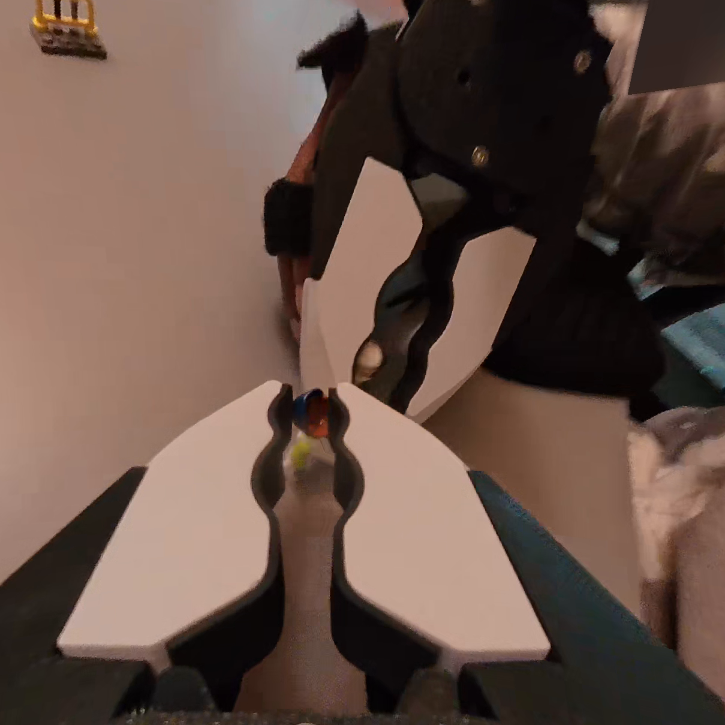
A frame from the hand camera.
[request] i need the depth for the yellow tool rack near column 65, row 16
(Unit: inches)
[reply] 10.4 in
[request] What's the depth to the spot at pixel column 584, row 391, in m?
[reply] 0.314 m
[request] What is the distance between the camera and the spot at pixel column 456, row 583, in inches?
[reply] 2.8 in
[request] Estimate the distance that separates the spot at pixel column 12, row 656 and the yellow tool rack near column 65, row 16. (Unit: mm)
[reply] 325 mm
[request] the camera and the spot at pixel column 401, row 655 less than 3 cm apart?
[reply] no
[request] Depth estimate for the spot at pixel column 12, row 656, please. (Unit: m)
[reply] 0.052 m
